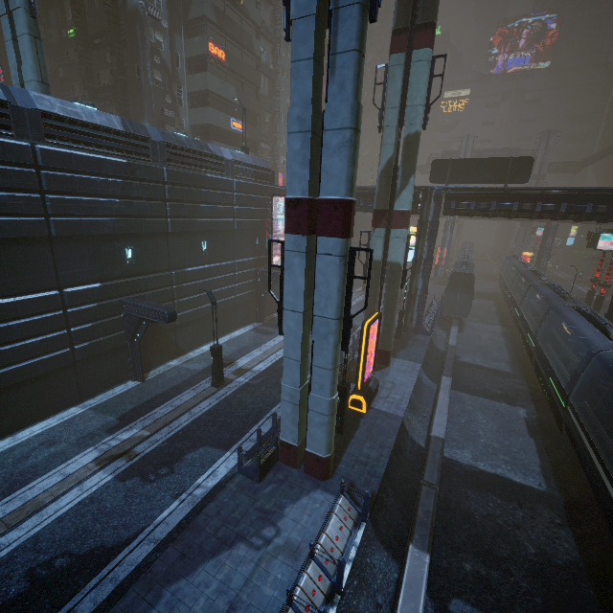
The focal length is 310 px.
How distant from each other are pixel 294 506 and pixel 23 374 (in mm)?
12697

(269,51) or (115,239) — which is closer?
(115,239)

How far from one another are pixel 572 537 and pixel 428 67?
21.7 metres

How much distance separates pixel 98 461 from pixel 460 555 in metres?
13.8

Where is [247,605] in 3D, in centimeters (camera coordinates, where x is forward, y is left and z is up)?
(794, 153, -776)

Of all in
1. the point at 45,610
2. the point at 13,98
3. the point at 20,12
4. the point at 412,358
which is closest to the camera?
the point at 45,610

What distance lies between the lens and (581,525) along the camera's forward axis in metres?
11.7

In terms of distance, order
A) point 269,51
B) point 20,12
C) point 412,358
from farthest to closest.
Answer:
point 269,51 > point 412,358 > point 20,12

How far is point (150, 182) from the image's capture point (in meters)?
17.0

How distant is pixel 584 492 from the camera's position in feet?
43.0

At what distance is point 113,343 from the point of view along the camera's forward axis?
16516 mm

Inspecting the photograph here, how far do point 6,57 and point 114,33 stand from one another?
21177mm

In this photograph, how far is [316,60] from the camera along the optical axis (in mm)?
8375

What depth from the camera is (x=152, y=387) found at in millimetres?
17297

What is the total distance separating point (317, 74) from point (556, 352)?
21466 mm

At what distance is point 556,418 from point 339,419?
460 inches

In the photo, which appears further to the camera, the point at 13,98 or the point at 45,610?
the point at 13,98

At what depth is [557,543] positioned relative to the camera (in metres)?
11.0

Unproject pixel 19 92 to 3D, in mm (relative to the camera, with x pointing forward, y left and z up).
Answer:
(12375, 11582, 8643)

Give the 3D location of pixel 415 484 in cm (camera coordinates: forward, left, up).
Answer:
(1305, -463, -756)

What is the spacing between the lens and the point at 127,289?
54.8ft

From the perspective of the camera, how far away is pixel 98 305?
15.5 m

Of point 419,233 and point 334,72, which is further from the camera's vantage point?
point 419,233
